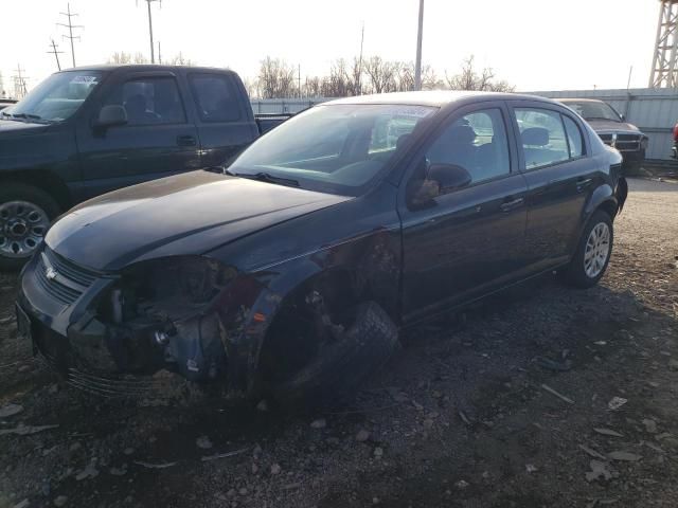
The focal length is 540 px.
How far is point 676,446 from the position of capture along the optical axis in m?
2.84

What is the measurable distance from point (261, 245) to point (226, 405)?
2.85 ft

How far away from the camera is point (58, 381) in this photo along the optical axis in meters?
3.29

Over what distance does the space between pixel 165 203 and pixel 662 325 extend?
3939mm

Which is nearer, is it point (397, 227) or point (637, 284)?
point (397, 227)

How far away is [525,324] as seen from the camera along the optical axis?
4.35 m

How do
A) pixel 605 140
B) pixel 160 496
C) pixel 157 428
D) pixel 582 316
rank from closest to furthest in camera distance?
pixel 160 496 → pixel 157 428 → pixel 582 316 → pixel 605 140

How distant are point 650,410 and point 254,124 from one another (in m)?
5.13

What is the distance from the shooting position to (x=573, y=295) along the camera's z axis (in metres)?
5.02

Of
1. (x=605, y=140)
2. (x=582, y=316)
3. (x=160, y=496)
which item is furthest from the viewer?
(x=605, y=140)

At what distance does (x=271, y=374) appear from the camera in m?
2.78

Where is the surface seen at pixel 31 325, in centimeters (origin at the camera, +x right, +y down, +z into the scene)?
(-159, 37, 278)

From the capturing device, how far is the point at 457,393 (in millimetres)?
3305

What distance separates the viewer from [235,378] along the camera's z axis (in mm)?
2527

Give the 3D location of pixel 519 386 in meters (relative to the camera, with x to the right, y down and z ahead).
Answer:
(1.14, 0.84, 3.41)

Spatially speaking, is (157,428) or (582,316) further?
(582,316)

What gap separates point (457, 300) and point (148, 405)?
2085 mm

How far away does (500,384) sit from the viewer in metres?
3.43

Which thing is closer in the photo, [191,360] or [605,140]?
[191,360]

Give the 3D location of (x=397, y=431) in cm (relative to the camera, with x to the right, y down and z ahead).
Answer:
(32, 96, 291)

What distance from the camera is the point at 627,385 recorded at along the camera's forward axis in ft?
11.3

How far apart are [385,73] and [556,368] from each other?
46.5 metres

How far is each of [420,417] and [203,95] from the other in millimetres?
4666
